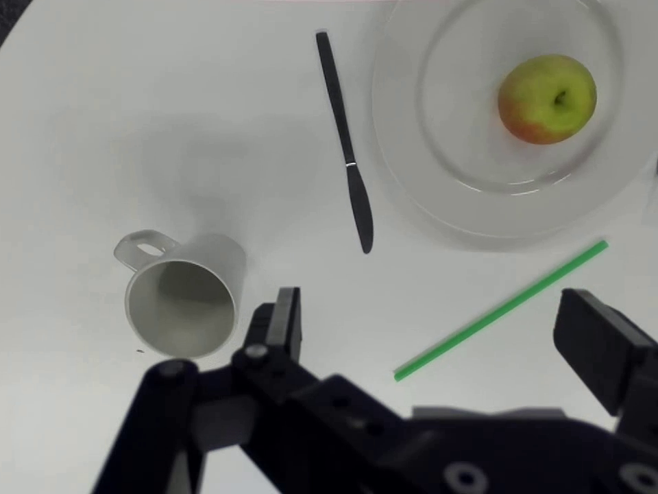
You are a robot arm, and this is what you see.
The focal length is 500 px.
Is it the spot at pixel (397,404) or the spot at pixel (241,159) that's farther from the camera? Answer: the spot at pixel (397,404)
What's the range from the camera to the mug @ (189,300), in m? Answer: 0.462 m
How far off is the plate @ (505,216) from whoever took this picture, in m? Answer: 0.445 m
